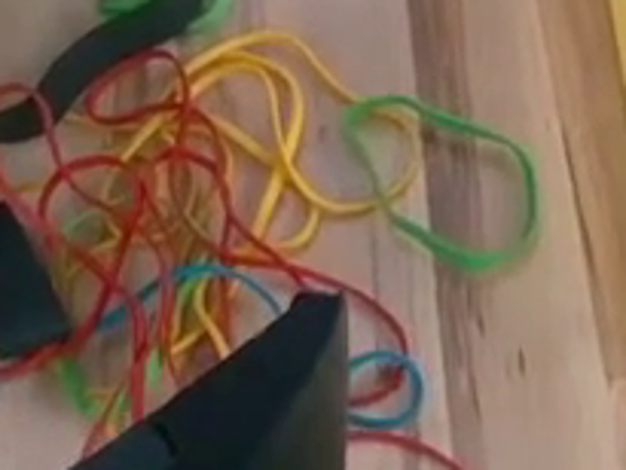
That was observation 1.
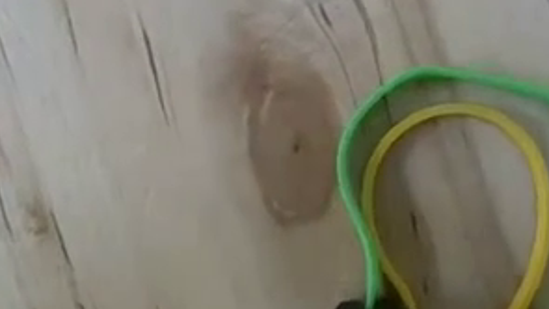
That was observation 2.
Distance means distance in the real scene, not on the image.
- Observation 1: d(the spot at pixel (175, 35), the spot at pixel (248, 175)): 6 cm
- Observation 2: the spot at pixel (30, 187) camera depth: 11 cm
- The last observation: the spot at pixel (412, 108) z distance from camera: 10 cm
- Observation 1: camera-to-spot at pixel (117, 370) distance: 28 cm
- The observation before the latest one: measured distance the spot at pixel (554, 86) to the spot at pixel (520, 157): 3 cm
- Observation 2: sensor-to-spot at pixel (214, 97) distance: 11 cm
